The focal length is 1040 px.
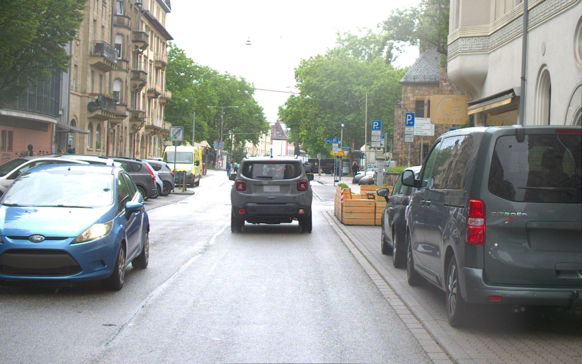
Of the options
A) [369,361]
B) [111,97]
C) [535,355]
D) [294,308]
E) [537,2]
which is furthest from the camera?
[111,97]

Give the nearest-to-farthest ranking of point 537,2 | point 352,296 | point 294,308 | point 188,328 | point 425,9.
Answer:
point 188,328 < point 294,308 < point 352,296 < point 537,2 < point 425,9

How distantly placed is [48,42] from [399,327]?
2827 cm

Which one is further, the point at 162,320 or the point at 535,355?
the point at 162,320

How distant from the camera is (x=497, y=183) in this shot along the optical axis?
907cm

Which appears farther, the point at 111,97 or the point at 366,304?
the point at 111,97

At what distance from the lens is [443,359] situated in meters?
8.38

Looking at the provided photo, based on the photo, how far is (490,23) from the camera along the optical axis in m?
29.1

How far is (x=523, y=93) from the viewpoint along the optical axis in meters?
24.5

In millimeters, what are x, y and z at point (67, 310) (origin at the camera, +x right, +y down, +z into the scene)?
(-2367, 1400, 11096)

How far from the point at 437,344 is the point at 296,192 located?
42.8ft

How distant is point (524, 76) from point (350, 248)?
9162 millimetres

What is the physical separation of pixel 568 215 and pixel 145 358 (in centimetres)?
377

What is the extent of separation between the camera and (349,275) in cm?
1406

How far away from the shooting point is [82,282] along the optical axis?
11.5 meters

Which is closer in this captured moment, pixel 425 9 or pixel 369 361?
pixel 369 361

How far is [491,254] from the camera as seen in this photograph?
9.00 m

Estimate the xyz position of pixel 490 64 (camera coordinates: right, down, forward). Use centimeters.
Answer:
(562, -316, 2904)

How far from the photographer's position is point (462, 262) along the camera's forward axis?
9644mm

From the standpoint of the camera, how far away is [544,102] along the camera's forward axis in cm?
2348

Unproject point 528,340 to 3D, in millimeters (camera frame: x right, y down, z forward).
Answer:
(2079, 1395, 9020)

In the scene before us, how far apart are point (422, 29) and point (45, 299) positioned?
118 ft

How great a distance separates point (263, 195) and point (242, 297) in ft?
33.5
